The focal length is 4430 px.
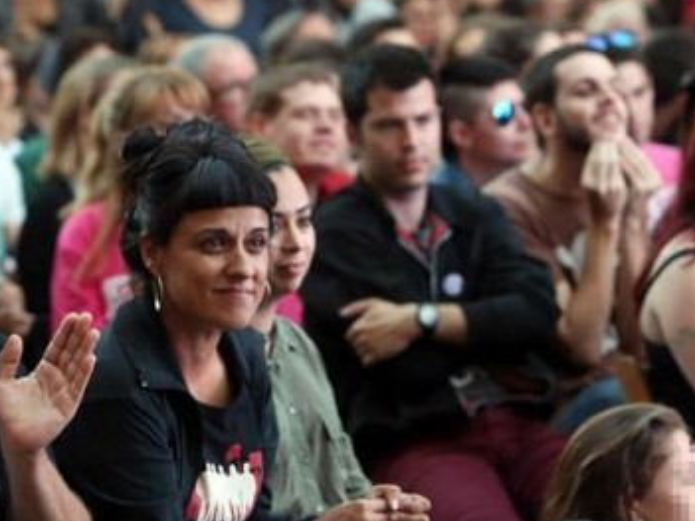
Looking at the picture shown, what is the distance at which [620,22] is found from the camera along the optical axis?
17.4 metres

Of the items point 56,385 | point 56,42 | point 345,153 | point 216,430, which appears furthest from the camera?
point 56,42

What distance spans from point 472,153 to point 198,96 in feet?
6.36

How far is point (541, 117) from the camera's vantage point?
486 inches

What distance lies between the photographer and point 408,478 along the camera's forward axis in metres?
10.4

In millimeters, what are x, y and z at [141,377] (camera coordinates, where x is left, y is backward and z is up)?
(368, -7919, -209)

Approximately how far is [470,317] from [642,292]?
0.51 meters

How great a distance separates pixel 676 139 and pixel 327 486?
593 cm

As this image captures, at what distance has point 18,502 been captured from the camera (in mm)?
7214

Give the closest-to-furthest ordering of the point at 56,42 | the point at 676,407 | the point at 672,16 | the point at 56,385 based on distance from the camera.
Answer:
the point at 56,385 → the point at 676,407 → the point at 56,42 → the point at 672,16

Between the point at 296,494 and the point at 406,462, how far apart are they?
5.55ft

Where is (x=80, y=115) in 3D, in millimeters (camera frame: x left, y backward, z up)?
(822, -13618, 445)

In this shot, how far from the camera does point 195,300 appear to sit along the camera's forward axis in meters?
8.11

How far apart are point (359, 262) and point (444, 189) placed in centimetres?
46

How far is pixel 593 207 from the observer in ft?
37.0

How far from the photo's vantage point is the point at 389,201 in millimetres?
11041

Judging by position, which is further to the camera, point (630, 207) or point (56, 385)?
point (630, 207)

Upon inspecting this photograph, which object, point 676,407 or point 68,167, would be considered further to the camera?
point 68,167

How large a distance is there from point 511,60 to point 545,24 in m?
0.69

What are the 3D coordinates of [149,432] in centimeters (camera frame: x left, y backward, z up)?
(35, -787, -31)

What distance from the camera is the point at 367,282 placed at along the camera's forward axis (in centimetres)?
1077

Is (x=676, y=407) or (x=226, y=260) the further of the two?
(x=676, y=407)

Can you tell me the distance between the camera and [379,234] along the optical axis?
35.5ft
